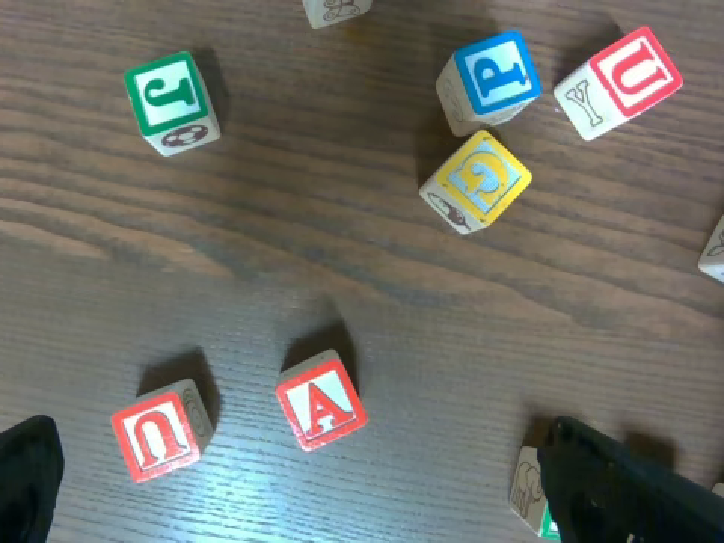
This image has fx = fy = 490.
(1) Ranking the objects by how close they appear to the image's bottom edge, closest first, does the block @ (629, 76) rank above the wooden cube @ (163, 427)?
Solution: No.
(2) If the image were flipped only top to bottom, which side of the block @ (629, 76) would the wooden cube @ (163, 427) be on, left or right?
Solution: Left.
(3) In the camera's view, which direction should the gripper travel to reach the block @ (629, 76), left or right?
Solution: Right.
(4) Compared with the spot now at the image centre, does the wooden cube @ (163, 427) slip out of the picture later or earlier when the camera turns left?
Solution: Later.
